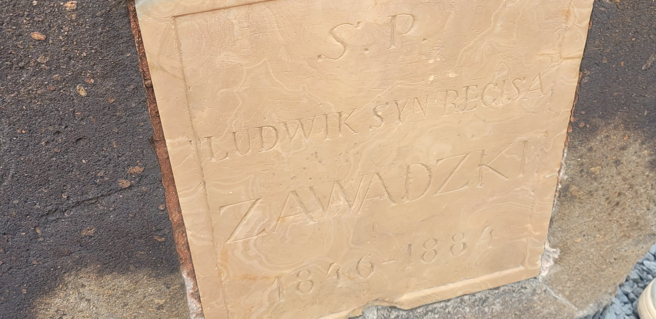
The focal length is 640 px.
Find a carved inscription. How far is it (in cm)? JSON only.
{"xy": [374, 118], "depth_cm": 70.0}
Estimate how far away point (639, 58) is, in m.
0.751
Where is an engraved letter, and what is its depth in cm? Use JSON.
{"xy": [244, 219], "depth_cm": 72.4}
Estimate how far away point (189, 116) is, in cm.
64.3
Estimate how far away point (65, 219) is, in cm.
66.6
